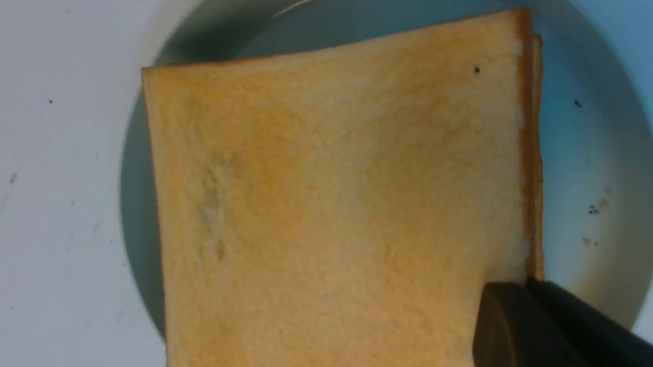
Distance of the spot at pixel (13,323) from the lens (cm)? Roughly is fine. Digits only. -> 24
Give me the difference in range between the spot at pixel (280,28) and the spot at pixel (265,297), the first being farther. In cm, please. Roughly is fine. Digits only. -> 5
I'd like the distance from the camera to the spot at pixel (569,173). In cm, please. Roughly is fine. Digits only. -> 18
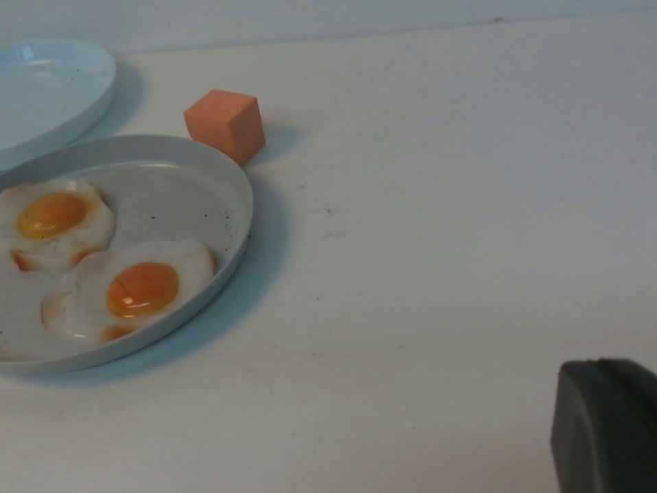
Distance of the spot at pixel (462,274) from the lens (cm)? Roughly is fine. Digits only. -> 33
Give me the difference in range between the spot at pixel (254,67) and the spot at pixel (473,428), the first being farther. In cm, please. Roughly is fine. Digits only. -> 28
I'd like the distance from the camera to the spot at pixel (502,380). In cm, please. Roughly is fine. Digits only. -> 27
